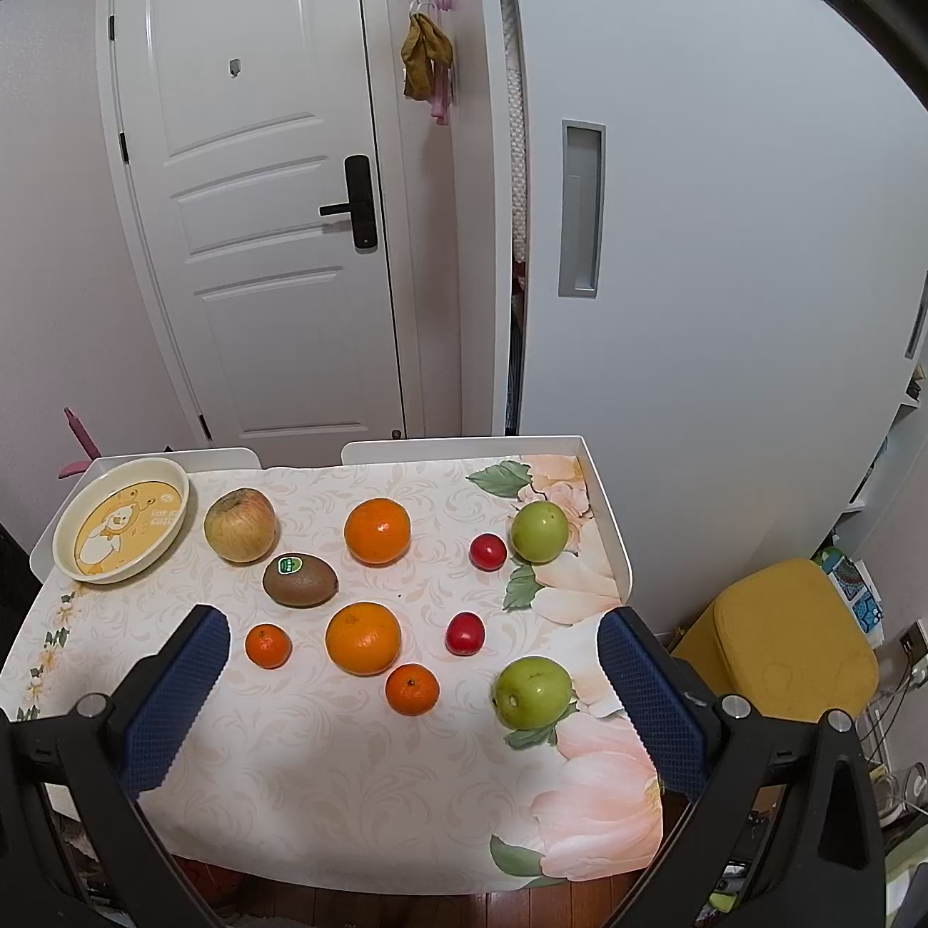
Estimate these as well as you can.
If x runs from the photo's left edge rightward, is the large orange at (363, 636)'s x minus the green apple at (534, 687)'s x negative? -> yes
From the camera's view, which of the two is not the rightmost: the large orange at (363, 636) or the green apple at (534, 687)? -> the large orange
